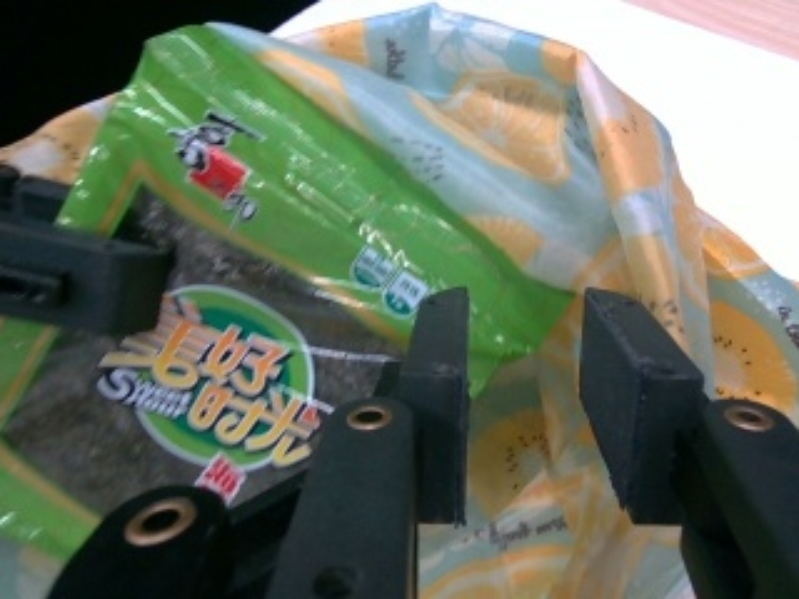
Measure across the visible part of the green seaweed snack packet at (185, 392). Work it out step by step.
Physical span ≈ 14.1 cm
Endpoints: (54, 556), (379, 151)
Span in pixels = sqrt((379 - 54)^2 + (556 - 151)^2) = 519 px
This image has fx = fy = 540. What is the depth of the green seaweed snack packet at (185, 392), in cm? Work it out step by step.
Distance = focal length * physical span / span in pixels = 540 * 14.1 / 519 = 14.7 cm
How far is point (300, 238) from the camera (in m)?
0.134
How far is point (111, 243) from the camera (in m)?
0.128
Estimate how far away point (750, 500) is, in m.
0.056
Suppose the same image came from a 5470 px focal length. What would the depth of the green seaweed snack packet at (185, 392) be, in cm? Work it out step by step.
Distance = focal length * physical span / span in pixels = 5470 * 14.1 / 519 = 148.6 cm
